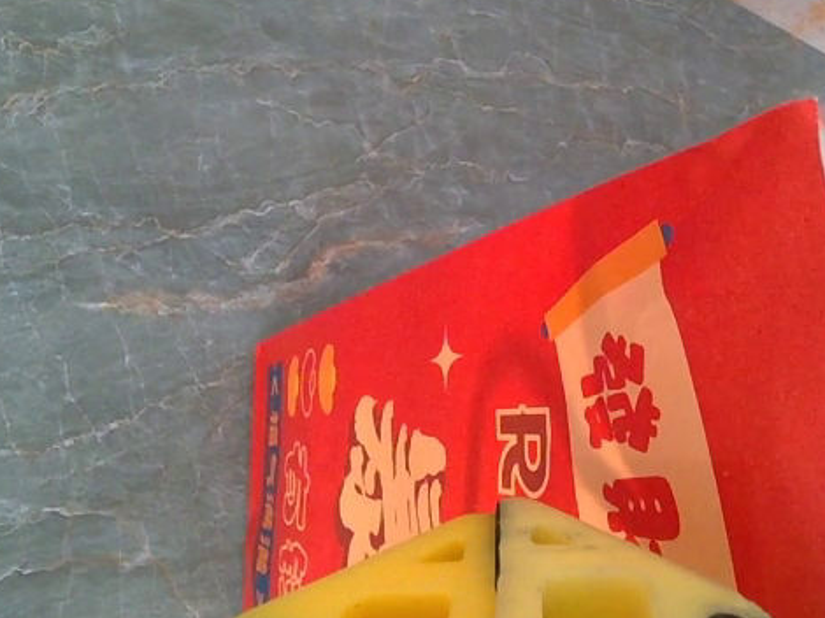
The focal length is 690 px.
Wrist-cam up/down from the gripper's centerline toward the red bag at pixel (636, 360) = up
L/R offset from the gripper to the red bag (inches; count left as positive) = -0.7
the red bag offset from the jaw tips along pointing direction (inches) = 0.7
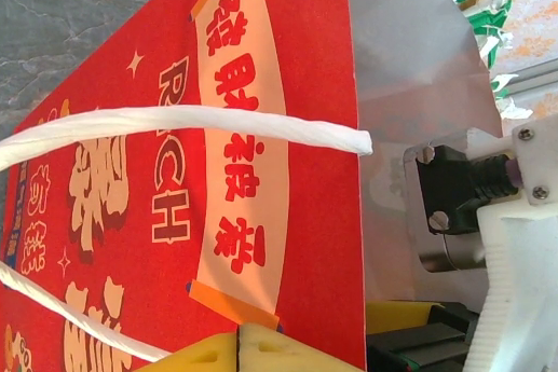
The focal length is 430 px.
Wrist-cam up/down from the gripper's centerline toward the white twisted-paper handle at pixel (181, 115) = up
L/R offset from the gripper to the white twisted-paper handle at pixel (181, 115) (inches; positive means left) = 0.6
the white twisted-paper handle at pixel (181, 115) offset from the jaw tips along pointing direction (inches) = 1.4
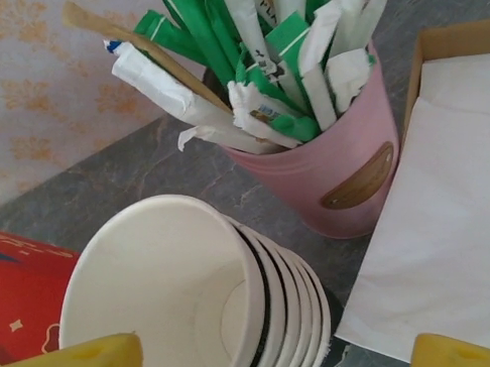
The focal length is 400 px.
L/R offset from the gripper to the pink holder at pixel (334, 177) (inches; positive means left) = -1.3
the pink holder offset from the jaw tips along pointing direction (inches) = 5.6
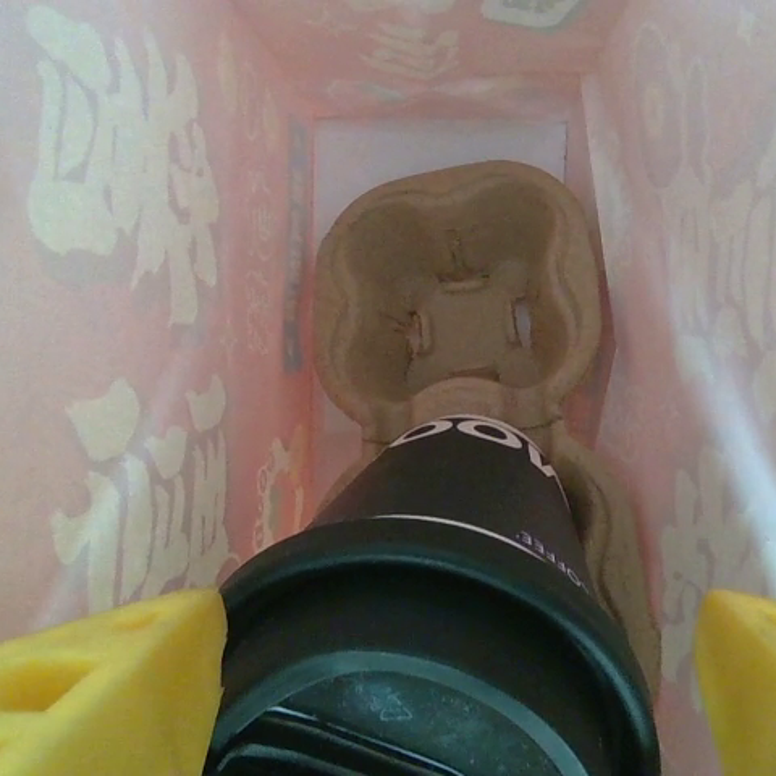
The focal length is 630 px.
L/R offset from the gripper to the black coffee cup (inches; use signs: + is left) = 0.2
